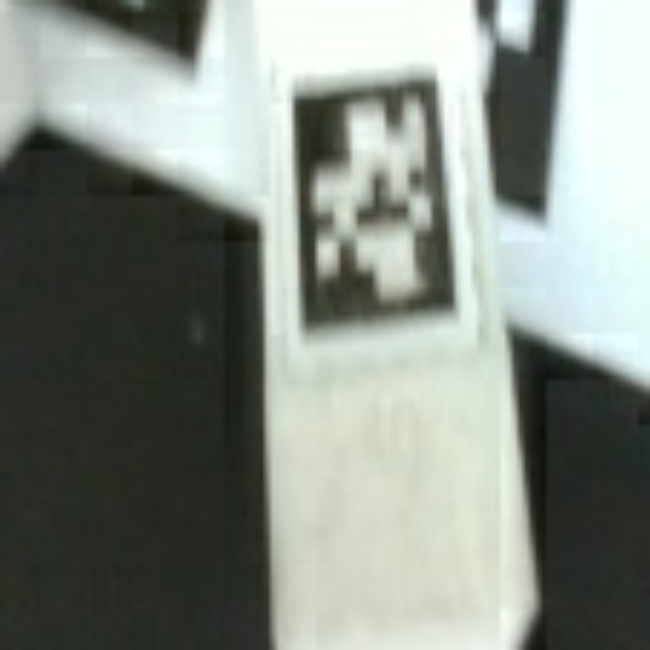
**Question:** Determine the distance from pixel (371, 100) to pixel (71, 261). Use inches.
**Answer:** 2.2 inches

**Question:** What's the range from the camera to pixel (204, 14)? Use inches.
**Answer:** 6.2 inches

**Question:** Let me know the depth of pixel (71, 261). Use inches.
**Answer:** 5.9 inches

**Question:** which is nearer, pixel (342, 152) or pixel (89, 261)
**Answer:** pixel (342, 152)

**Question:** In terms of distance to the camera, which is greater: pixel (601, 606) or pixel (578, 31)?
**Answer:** pixel (578, 31)

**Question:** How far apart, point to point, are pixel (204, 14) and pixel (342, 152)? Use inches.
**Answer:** 1.9 inches

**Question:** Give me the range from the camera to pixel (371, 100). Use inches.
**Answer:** 4.8 inches

